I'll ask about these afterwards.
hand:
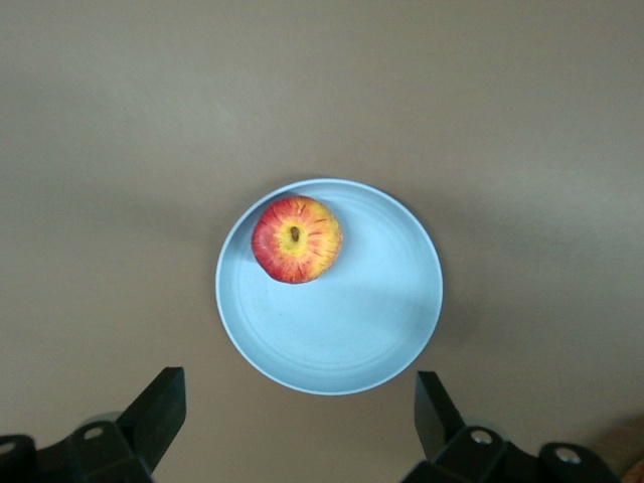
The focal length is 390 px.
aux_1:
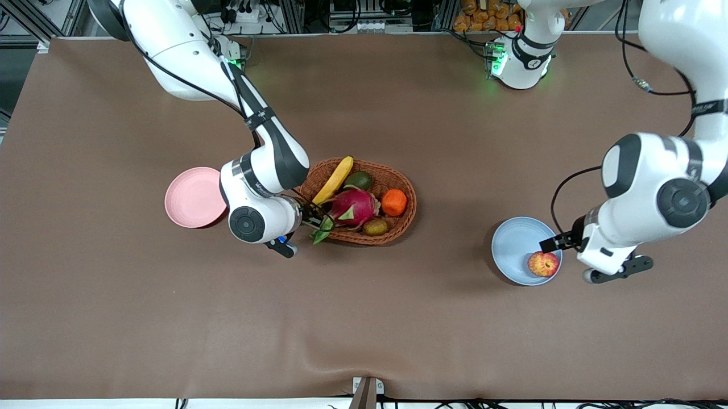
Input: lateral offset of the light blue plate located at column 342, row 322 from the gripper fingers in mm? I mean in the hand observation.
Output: right: 27
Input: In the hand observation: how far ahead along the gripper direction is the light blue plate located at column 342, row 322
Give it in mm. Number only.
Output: 205
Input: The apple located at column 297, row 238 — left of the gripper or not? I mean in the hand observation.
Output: yes
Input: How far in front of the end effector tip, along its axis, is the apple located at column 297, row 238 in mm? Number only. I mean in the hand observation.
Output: 148
